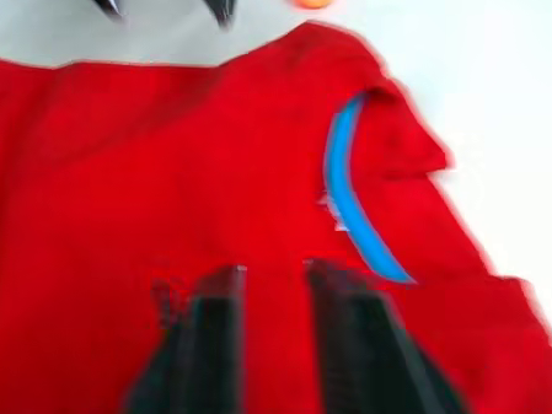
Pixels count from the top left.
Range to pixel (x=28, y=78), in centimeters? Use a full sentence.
Pixel (x=28, y=78) is at a depth of 19.2 centimeters.

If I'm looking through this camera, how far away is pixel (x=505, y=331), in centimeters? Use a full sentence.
Pixel (x=505, y=331) is at a depth of 14.8 centimeters.

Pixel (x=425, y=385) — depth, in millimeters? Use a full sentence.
Pixel (x=425, y=385) sits 67 millimeters from the camera.

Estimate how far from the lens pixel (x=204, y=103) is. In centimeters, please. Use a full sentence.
The distance from the camera to pixel (x=204, y=103) is 17.9 centimeters.

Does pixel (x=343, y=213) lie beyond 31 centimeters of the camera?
No.

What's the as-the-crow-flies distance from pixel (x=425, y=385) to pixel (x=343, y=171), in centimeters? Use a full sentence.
The distance separating pixel (x=425, y=385) and pixel (x=343, y=171) is roughly 12.2 centimeters.

